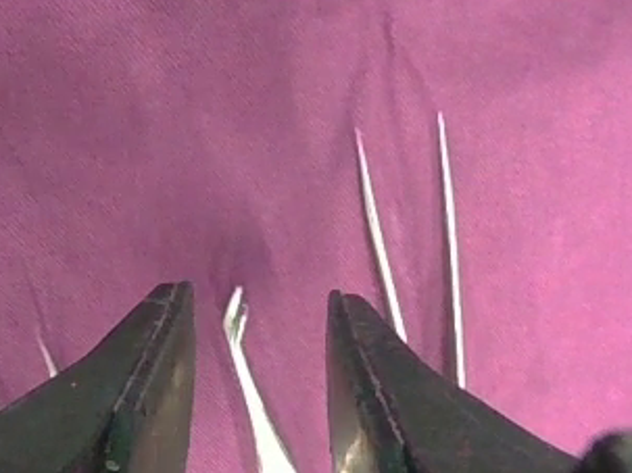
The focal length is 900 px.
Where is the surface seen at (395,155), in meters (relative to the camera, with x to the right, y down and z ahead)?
(0.015, -0.016, 0.172)

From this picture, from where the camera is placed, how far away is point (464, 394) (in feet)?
0.333

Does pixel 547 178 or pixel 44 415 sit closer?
pixel 44 415

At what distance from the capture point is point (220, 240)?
169mm

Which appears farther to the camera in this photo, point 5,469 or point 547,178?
point 547,178

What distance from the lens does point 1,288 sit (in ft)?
0.532

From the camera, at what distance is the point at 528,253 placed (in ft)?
0.605

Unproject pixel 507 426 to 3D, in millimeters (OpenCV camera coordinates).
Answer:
(19, 19, 93)

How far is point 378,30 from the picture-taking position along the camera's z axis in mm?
164

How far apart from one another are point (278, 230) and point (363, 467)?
0.084 meters

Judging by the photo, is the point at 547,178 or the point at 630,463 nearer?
the point at 630,463

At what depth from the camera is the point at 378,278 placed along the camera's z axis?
7.02 inches

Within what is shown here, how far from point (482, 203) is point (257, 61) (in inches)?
2.08

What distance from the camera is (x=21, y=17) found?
0.490 ft

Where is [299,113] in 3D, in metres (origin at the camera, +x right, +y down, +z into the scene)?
(-0.003, -0.023, 0.165)

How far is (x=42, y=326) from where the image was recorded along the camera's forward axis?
0.545ft

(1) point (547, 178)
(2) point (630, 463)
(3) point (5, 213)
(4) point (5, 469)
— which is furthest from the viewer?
(1) point (547, 178)

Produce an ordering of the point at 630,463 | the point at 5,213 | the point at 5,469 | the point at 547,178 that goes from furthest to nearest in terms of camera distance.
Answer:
the point at 547,178
the point at 5,213
the point at 5,469
the point at 630,463

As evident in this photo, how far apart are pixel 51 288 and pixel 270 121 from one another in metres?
0.051

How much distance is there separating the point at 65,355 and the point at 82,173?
0.116ft

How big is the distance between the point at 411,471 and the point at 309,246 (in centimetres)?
9.8

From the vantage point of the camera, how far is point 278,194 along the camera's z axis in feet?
0.553

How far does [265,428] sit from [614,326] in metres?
0.077
